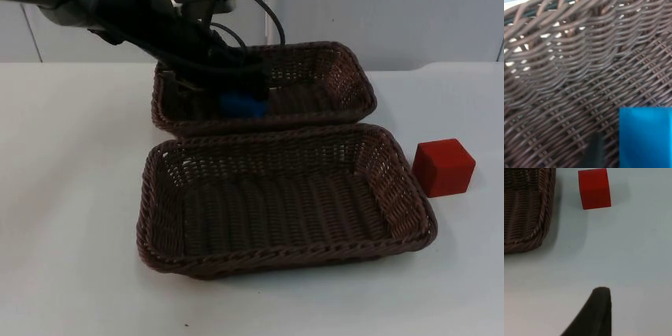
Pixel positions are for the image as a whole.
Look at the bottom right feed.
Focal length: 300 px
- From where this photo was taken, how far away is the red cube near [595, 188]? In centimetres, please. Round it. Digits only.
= 49
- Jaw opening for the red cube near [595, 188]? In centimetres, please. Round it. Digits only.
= 5
